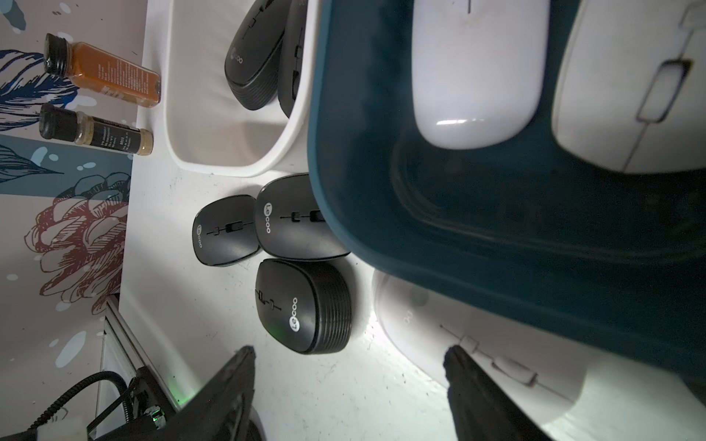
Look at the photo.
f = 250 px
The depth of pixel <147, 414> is 33.2 cm.
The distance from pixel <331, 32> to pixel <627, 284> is 14.1 cm.
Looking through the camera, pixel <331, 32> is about 10.6 cm away.
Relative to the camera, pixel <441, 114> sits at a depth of 12.2 cm.
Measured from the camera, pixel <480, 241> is 12.3 cm away.
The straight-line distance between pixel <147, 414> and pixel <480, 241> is 46.2 cm.
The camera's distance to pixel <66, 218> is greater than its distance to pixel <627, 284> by 34.9 cm.
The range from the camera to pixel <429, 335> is 11.5 cm.
